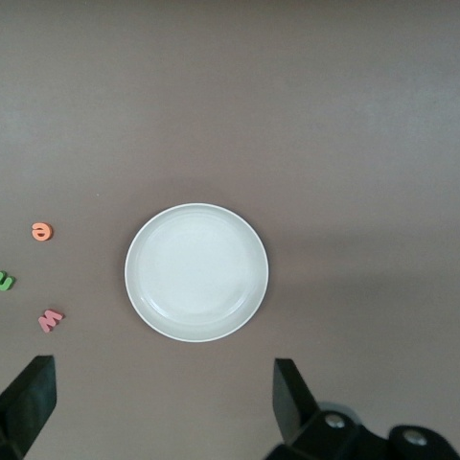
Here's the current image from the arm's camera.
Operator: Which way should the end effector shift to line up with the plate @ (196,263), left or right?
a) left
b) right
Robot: b
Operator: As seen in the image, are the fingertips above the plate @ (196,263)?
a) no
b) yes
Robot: a
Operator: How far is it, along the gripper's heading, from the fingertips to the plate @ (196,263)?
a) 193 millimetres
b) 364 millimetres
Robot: b
